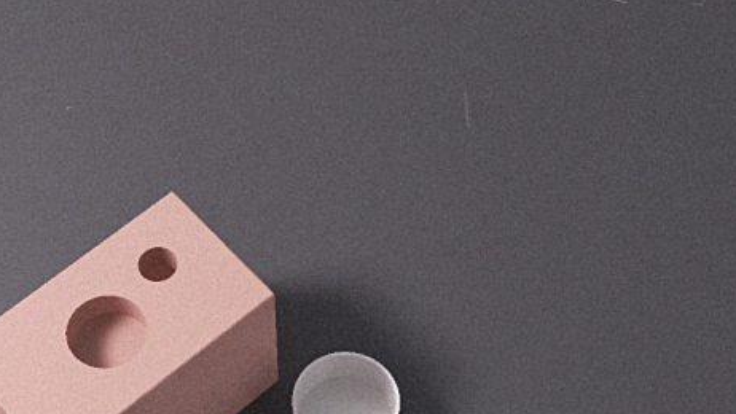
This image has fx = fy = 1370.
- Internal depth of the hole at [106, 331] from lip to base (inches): 0.5 in
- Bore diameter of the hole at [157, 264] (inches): 0.5 in
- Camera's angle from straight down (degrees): 31°
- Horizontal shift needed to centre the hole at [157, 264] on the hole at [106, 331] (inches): 1.2 in
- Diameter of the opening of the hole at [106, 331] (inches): 1.1 in
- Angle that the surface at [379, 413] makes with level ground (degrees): 1°
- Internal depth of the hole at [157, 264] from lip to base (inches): 0.5 in
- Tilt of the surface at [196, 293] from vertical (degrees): 90°
